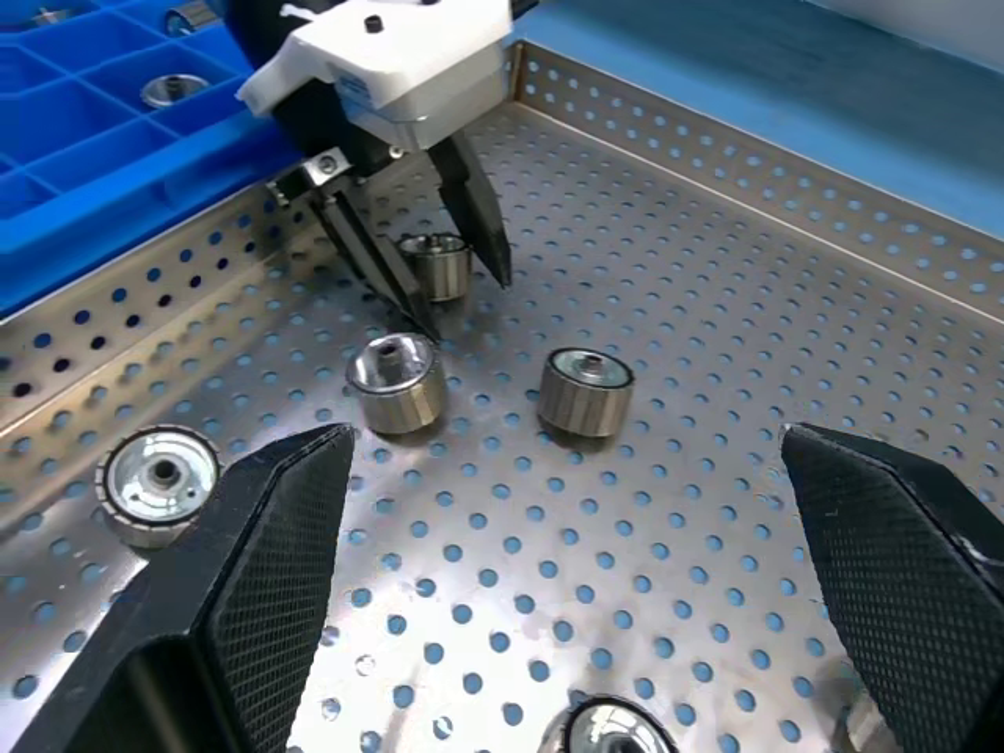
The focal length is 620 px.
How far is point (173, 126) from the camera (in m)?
0.301
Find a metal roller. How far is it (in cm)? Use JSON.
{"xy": [587, 385], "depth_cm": 23.7}
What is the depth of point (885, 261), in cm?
35.7
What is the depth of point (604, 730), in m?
0.171
